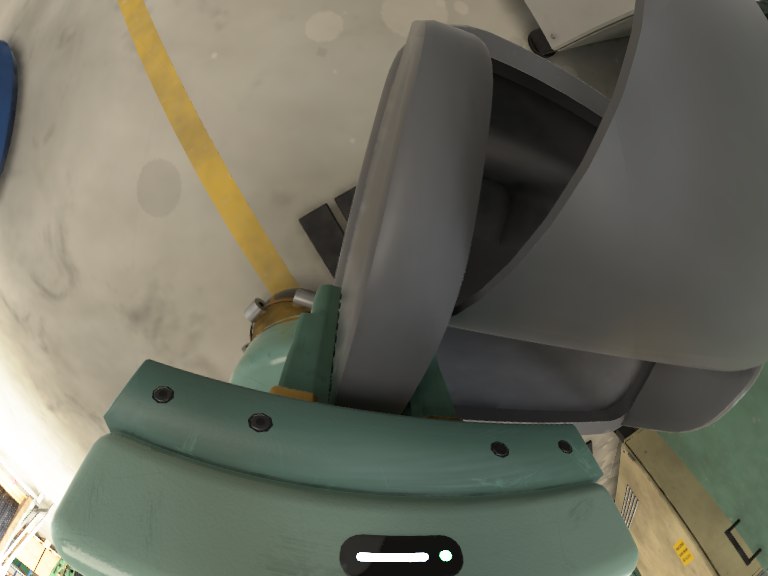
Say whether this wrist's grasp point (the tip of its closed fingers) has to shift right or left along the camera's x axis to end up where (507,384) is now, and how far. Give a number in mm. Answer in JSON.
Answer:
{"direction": "right", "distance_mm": 128}

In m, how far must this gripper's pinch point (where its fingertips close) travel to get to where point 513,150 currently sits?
0.286

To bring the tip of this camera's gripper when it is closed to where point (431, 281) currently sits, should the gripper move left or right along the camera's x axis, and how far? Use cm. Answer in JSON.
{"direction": "right", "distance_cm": 2.0}

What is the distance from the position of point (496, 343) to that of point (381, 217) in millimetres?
336

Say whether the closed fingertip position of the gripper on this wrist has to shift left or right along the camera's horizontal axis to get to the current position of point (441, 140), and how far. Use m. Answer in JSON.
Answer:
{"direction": "right", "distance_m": 0.023}

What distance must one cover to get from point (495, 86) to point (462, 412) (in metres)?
0.233

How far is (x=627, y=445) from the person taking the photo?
0.766 meters

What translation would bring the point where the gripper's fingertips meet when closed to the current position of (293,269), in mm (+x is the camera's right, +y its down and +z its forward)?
(-163, -46, 446)

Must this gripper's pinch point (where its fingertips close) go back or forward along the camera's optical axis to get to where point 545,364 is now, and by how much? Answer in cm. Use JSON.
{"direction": "forward", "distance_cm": 18.7}

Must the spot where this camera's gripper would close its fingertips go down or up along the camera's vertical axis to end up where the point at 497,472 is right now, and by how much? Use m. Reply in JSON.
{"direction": "down", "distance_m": 0.027}

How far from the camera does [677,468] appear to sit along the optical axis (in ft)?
1.877

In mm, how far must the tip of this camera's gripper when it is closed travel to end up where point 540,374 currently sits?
257

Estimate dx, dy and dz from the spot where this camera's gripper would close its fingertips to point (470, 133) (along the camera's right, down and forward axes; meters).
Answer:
(0.030, -0.045, -0.087)

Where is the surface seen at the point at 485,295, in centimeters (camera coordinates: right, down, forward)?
(2.2, 0.2, 6.7)

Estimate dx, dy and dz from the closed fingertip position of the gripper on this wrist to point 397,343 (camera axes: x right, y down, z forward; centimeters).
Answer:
(1.4, 0.2, -8.2)

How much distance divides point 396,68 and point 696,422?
334mm

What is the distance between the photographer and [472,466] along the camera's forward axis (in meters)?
0.056

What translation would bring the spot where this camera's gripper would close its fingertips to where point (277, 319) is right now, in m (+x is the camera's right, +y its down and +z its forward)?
(-0.156, 0.038, 0.329)

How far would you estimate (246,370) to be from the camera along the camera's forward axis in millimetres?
378

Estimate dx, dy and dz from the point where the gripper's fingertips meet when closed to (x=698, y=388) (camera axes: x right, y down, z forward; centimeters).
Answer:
(27.1, 7.3, 1.3)
